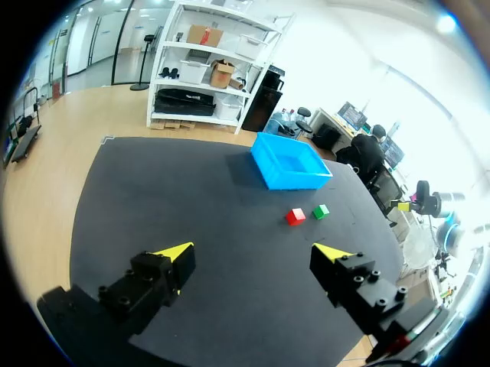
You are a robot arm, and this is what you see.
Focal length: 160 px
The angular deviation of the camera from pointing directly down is 47 deg.
